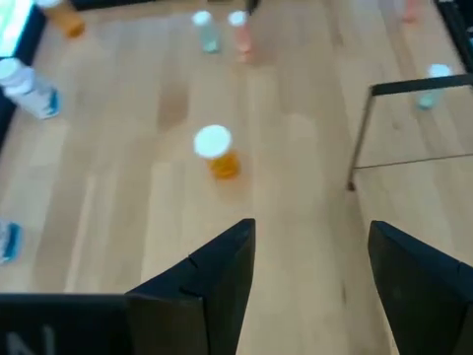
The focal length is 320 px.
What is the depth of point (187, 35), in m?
0.56
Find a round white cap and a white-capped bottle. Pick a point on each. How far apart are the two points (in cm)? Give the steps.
Round white cap: at (201, 18), depth ≈ 48.4 cm
White-capped bottle: at (29, 90), depth ≈ 45.5 cm
Offset across the image ≈ 26.9 cm
Depth offset = 48.4 − 45.5 = 2.9 cm
Straight-line distance = √(offset across the image² + depth offset²) = √(26.9² + 2.9²) = 27.1 cm
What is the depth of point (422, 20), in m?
0.53
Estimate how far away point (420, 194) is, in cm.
35.3
